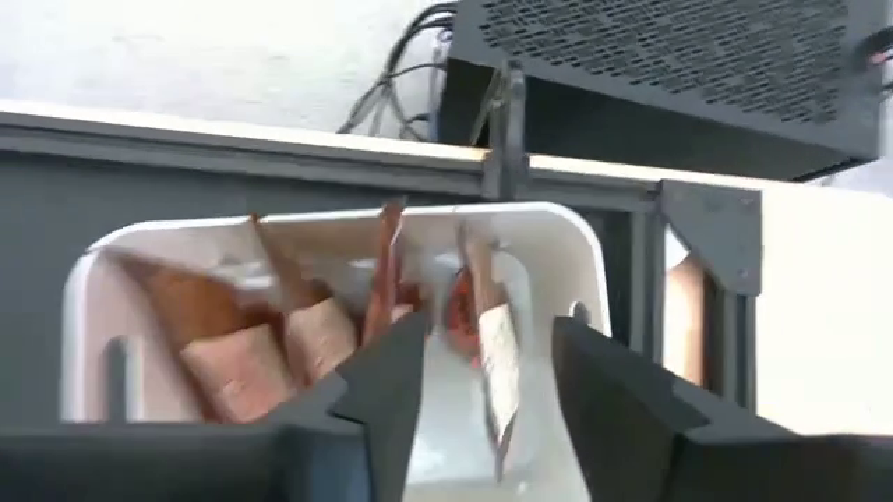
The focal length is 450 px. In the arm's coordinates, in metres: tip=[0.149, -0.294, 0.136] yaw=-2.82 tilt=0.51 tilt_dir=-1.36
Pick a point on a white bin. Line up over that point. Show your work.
White bin: pixel (550, 260)
Spot straight below the gripper: (455, 323)
Gap right in the image ≈ 0.044 m
Gap up in the image ≈ 0.030 m
Image right, in the arm's axes = (cos(yaw), sin(yaw)) = (cos(-2.82), sin(-2.82)) = (-0.949, -0.316)
Image up, in the arm's axes = (-sin(yaw), cos(yaw)) = (0.316, -0.949)
Move = gap right × image right + gap up × image up = 0.044 × (-0.949, -0.316) + 0.030 × (0.316, -0.949) = (-0.032, -0.042) m
Goal = tip + move = (0.149, -0.294) + (-0.032, -0.042) = (0.117, -0.336) m
Distance to move = √((-0.032)² + (-0.042)²) = 0.053 m
Already lined up (within 0.02 m)? 0.053 ≥ 0.02, so no
